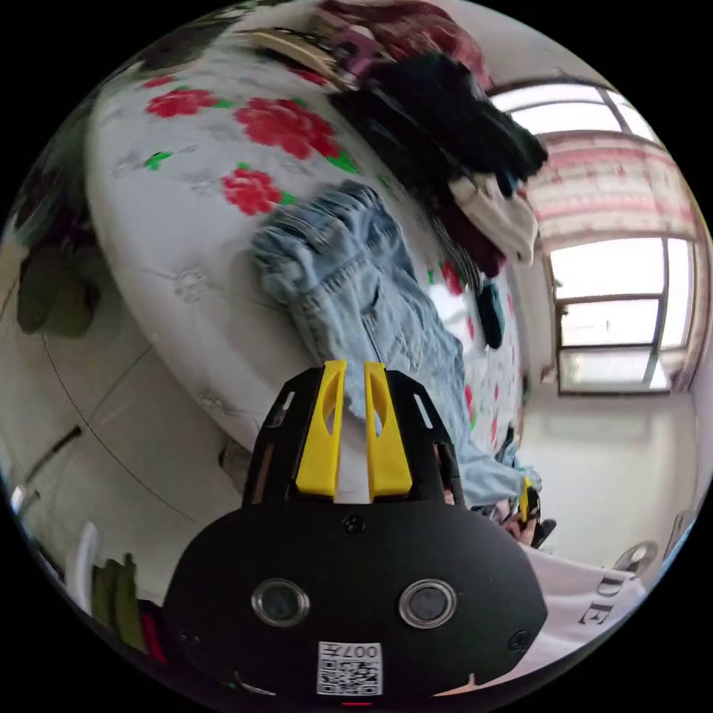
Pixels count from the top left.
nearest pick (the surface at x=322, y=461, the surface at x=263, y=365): the surface at x=322, y=461
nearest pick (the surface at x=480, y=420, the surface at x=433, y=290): the surface at x=433, y=290
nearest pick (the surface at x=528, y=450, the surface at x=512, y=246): the surface at x=512, y=246
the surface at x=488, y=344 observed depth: 63.8 cm
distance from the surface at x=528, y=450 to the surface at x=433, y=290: 200.9 cm
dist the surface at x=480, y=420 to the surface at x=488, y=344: 25.5 cm
